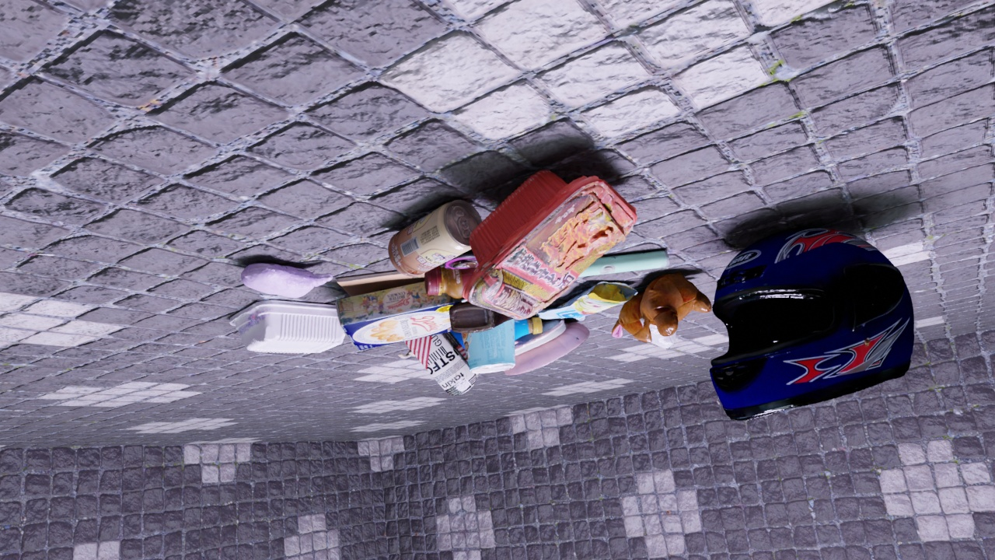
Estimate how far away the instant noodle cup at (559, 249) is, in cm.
77.6
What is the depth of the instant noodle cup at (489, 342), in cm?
123.0
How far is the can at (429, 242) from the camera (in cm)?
82.3
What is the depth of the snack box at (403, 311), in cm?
111.1
